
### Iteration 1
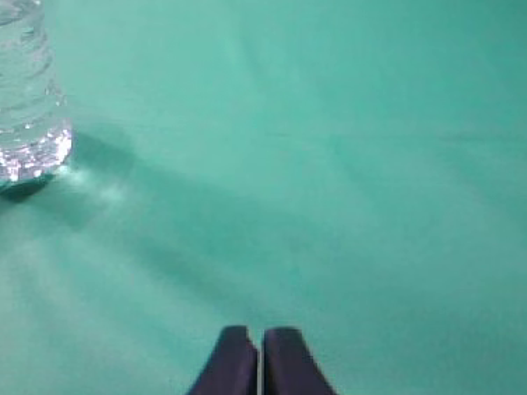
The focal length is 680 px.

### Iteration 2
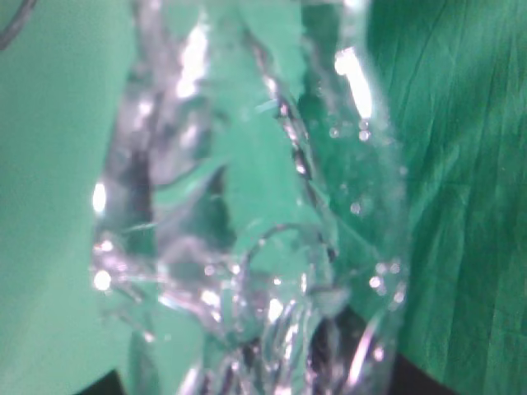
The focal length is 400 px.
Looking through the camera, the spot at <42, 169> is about 17 cm away.
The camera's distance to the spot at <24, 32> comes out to 16 cm.
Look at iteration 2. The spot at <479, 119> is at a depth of 37 cm.
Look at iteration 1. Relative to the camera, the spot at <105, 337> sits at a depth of 28 cm.
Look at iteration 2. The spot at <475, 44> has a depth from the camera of 38 cm.
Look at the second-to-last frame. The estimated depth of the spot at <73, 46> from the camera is 45 cm.
